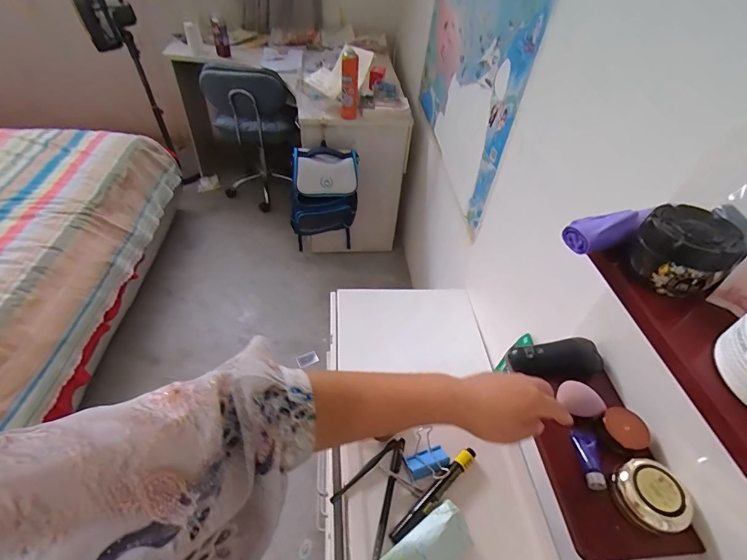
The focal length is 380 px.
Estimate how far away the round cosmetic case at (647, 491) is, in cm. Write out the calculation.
Endpoints: (619, 466), (684, 530)
Actual size: about 9.8 cm
Size in the image = sqrt((684 - 619)^2 + (530 - 466)^2) = 91 px
Depth = focal length * actual size / size in the image = 380 * 9.8 / 91 = 40.9 cm
